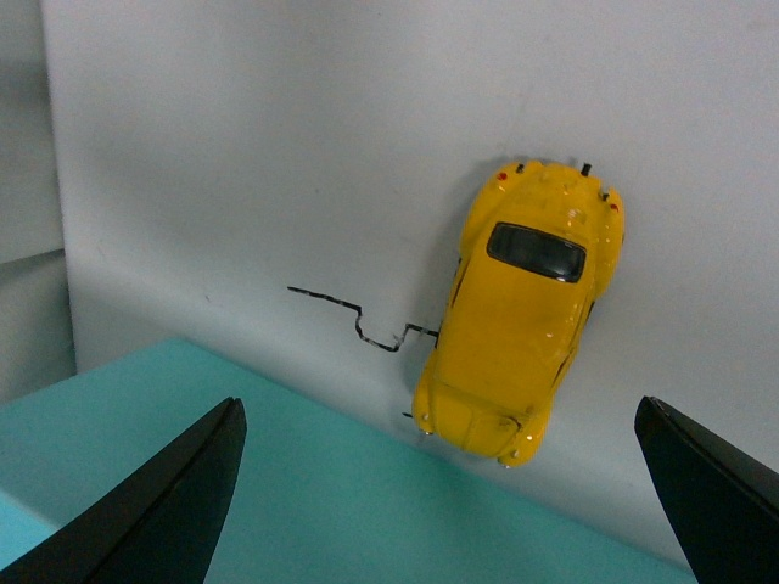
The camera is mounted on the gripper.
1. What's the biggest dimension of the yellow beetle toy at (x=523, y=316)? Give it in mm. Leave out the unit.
95
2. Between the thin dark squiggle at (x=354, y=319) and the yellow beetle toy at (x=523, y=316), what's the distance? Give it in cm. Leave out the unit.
7.9
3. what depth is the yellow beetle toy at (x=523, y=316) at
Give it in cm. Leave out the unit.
13.3
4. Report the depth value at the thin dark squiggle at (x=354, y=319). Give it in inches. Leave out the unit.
7.6
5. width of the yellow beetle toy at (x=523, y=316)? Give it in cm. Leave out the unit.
3.8
